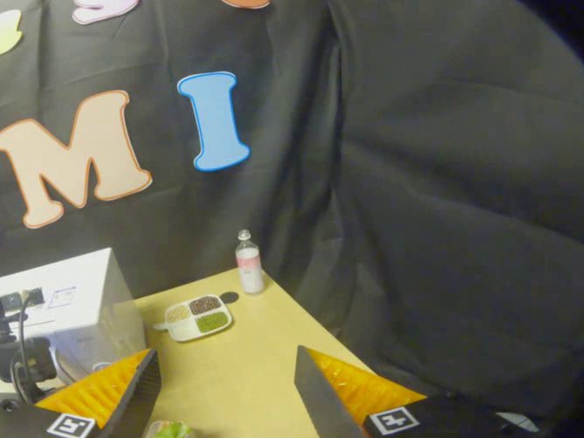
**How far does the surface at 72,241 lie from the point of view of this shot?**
The surface at 72,241 has a depth from the camera of 540 millimeters.

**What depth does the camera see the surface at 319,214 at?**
The surface at 319,214 sits 940 millimeters from the camera.

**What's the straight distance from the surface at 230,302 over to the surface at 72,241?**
In the real scene, the surface at 230,302 and the surface at 72,241 are separated by 457 millimeters, point to point.

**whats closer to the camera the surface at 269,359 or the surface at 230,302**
For the surface at 269,359 versus the surface at 230,302, closer to the camera is the surface at 269,359.

